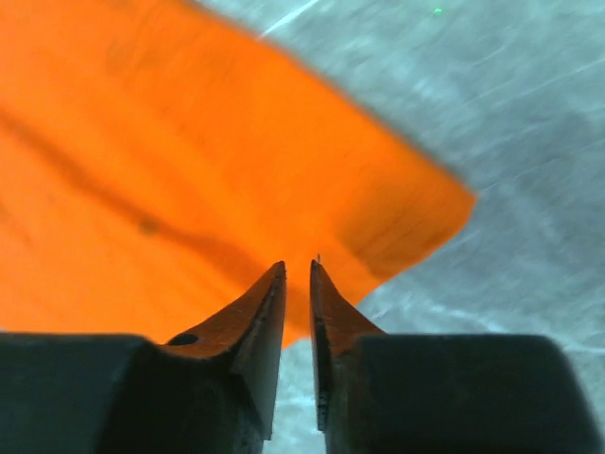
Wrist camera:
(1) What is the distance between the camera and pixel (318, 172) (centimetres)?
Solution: ~16.7 cm
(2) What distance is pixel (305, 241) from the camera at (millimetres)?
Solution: ~191 mm
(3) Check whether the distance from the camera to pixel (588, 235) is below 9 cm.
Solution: no
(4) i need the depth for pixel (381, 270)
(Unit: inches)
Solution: ~7.7 in
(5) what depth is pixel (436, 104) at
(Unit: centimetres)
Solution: ~14.4 cm
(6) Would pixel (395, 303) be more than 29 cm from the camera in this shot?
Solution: no
